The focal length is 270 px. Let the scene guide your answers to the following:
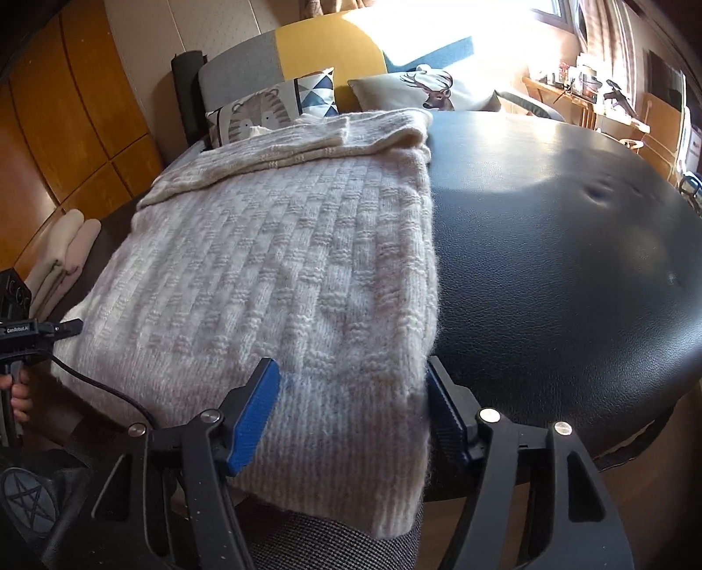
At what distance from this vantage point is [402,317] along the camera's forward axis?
12.0 cm

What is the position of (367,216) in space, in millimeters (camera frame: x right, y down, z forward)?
(15, -54, 188)

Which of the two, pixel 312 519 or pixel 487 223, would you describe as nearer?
pixel 312 519

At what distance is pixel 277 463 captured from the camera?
94mm

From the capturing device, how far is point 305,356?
124mm

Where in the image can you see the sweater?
[281,272]

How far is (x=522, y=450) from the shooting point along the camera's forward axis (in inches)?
2.22

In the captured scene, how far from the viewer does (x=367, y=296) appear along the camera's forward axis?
139 millimetres

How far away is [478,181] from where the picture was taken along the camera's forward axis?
8.79 inches

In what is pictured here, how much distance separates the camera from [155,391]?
0.405ft

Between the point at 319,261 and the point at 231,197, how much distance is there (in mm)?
169

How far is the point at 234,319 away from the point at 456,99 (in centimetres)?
90.0

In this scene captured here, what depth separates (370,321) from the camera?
127mm

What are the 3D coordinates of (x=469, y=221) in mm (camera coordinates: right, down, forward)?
(95, -54, 187)

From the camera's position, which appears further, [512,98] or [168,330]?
[512,98]

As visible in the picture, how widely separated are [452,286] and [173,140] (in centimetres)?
165.3

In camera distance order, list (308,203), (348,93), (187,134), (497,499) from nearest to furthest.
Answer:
(497,499) < (308,203) < (348,93) < (187,134)

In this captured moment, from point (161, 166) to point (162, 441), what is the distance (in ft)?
5.58

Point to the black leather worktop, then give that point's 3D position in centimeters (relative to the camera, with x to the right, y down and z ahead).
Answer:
(571,263), at (15.9, -2.0, 14.1)
